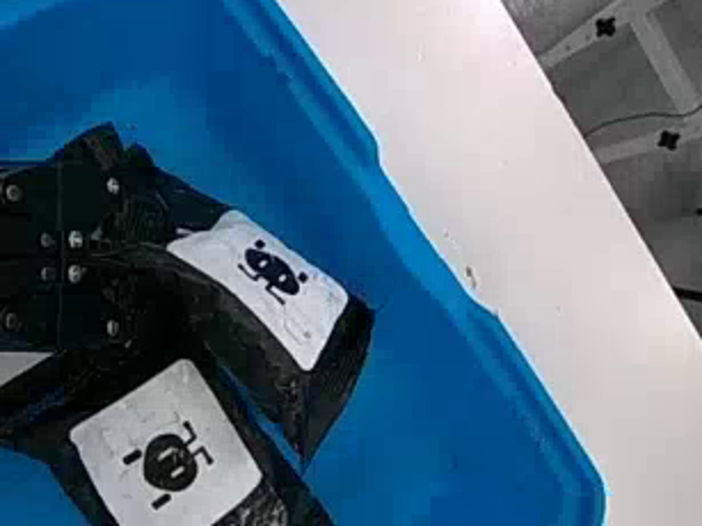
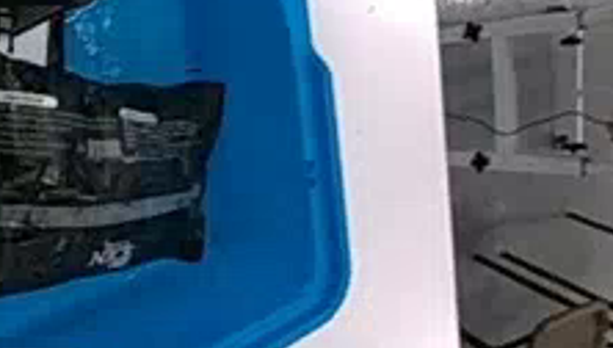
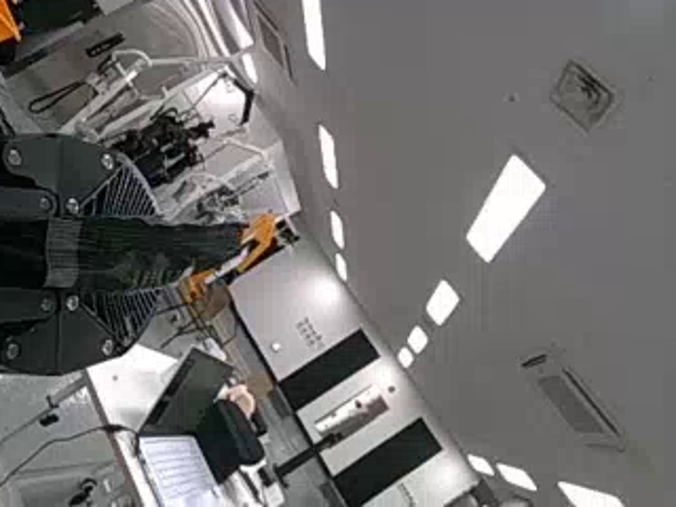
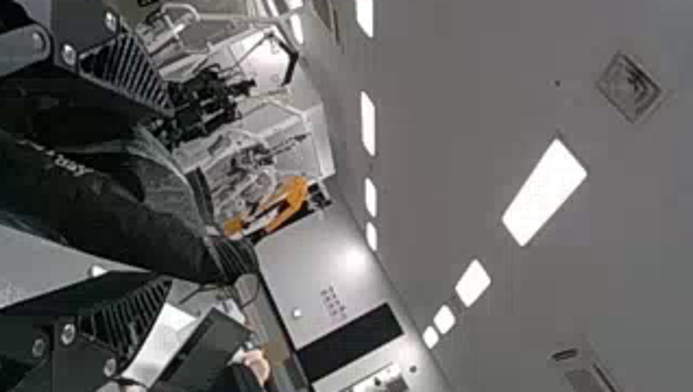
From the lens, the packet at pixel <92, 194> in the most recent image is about 15.8 cm away.
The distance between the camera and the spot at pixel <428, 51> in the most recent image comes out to 379.5 cm.
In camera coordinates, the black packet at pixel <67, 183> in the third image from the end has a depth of 21.9 cm.
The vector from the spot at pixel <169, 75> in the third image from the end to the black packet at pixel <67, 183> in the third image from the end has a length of 9.5 cm.
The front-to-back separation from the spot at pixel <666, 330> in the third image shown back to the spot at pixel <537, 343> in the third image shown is 133.9 cm.
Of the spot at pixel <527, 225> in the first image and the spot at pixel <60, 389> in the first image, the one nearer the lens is the spot at pixel <60, 389> in the first image.
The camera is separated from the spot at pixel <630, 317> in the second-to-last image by 264.3 cm.
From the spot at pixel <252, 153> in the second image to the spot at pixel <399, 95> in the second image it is 16.7 cm.
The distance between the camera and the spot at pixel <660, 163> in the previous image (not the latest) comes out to 194.0 cm.
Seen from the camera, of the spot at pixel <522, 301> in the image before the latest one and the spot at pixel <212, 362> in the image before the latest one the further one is the spot at pixel <522, 301> in the image before the latest one.
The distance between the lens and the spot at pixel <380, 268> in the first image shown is 22.6 cm.
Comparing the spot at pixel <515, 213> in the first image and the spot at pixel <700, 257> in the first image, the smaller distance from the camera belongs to the spot at pixel <515, 213> in the first image.
